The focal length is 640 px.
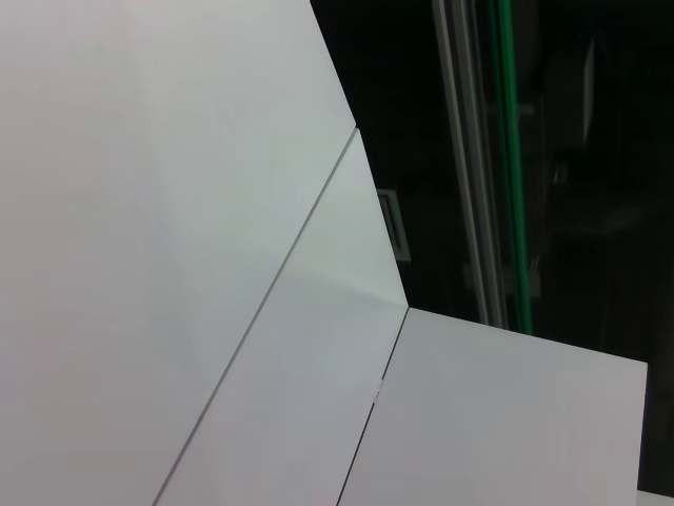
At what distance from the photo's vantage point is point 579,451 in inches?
37.04

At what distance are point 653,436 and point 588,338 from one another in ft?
4.110

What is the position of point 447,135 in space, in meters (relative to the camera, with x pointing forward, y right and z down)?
(2.487, 0.452, -0.468)

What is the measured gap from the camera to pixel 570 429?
3.167ft

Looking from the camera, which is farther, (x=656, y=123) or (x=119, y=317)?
(x=656, y=123)

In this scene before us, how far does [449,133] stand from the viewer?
8.123 feet

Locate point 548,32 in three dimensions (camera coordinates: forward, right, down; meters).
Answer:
(2.173, 0.731, -0.753)

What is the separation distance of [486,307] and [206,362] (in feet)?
9.288

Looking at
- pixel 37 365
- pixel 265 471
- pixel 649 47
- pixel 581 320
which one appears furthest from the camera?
pixel 581 320

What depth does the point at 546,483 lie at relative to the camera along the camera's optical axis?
2.972 ft

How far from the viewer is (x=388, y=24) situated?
7.054 ft

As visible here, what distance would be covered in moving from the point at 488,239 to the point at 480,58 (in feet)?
2.997

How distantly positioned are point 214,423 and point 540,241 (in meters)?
2.836

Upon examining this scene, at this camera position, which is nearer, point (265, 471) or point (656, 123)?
point (265, 471)

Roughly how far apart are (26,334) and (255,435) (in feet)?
1.022

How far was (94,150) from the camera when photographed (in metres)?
0.447

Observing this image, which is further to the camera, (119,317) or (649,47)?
(649,47)

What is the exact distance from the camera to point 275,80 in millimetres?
652

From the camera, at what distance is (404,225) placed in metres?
3.056

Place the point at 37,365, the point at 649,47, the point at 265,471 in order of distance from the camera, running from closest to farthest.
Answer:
the point at 37,365
the point at 265,471
the point at 649,47

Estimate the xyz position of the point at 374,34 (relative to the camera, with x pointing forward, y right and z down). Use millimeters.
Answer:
(2193, 150, -756)

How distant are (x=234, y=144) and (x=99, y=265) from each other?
0.191 m

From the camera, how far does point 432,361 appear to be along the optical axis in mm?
1046
